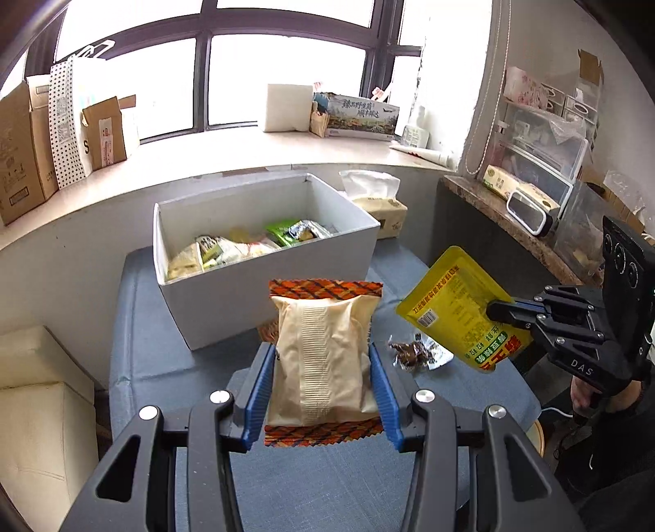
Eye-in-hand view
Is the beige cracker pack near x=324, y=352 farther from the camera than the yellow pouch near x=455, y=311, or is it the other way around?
the yellow pouch
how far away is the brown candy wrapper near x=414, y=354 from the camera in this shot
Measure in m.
about 0.312m
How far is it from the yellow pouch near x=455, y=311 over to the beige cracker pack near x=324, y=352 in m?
about 0.144m
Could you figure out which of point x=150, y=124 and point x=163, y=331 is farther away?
point x=150, y=124
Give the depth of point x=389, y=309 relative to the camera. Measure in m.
about 0.388m
